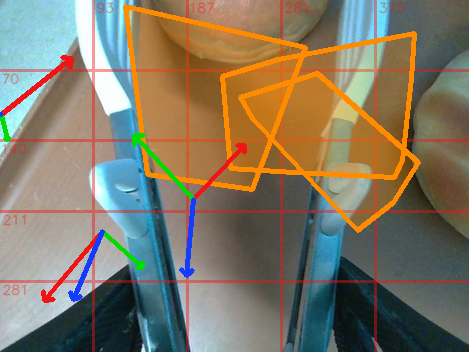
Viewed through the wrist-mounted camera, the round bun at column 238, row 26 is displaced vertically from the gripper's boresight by 7.2 cm up.
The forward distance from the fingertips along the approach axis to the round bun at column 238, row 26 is 6.4 cm.
